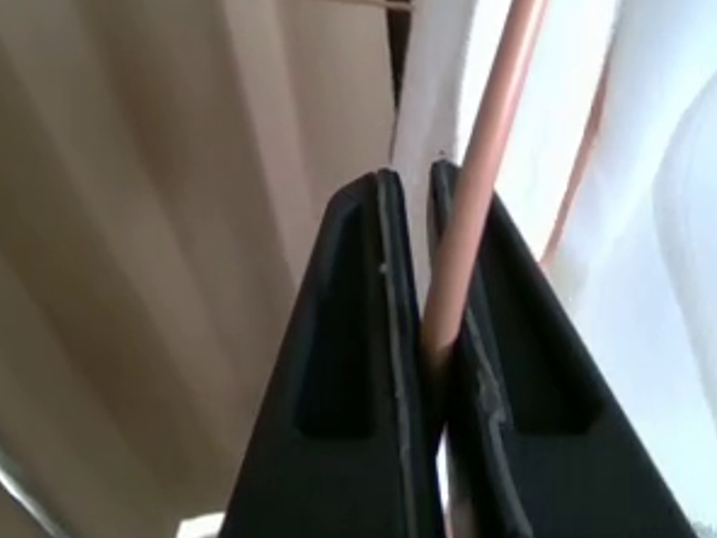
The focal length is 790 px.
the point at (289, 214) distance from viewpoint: 95 centimeters
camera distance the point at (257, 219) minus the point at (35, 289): 15 centimeters
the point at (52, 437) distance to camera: 87 centimeters
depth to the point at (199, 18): 71 centimeters
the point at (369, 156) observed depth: 99 centimeters
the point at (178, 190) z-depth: 81 centimeters
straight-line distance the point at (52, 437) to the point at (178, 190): 31 centimeters
